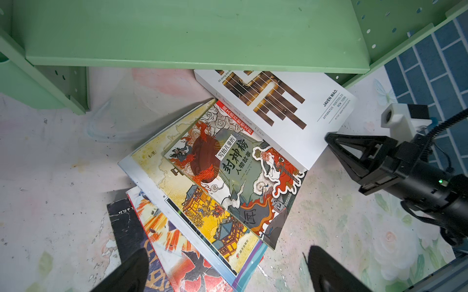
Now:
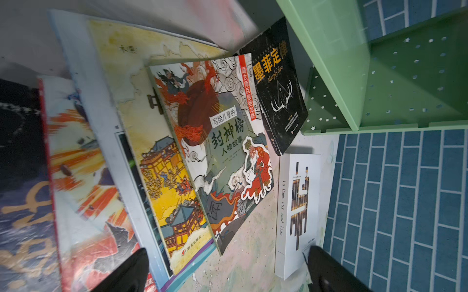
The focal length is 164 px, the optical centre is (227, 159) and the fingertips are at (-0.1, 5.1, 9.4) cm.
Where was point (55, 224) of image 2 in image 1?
[159, 260]
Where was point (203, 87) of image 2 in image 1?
[202, 140]
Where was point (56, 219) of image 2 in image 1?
[158, 257]
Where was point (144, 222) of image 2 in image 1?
[201, 244]
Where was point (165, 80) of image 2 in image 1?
[175, 156]
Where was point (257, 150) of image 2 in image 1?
[269, 152]
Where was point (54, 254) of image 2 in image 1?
[165, 276]
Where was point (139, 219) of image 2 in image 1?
[198, 243]
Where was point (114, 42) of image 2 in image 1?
[145, 156]
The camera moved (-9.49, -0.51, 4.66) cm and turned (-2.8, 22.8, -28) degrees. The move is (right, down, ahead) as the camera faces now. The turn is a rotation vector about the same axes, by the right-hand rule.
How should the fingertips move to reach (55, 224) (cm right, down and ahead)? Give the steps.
Same point in image 1: (159, 260)
Lens distortion: small, but non-square pixels can throw off triangulation
Estimated depth ≈ 12.9 cm
Right of the camera ≈ -13.6 cm
Down from the camera ≈ 4.8 cm
Offset = (right, down, depth) - fingertips = (-13.6, 4.8, 12.9) - (-0.1, 5.1, 9.4) = (-13.5, -0.3, 3.5) cm
Between the fingers? no
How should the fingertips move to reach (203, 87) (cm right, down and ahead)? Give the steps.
Same point in image 1: (202, 140)
Lens distortion: small
With the camera's turn undone = (202, 140) rotated by (2.8, -22.8, 28) degrees = (146, 100)
Shift in x = 146 - 203 = -57 px
Pixels from centre = 146 - 227 = -81 px
Depth = (focal length × move right - pixels from centre × move ahead) / shift = (164 × (-9.49) - (-81) × 4.66) / (-57) = (-1556.36 - (-377.46)) / (-57) = -1178.9 / (-57) = 20.7 cm
Right of the camera ≈ -3.1 cm
Down from the camera ≈ -8.5 cm
Offset = (right, down, depth) - fingertips = (-3.1, -8.5, 20.7) - (-0.1, 5.1, 9.4) = (-3.0, -13.6, 11.3) cm
Between the fingers? no
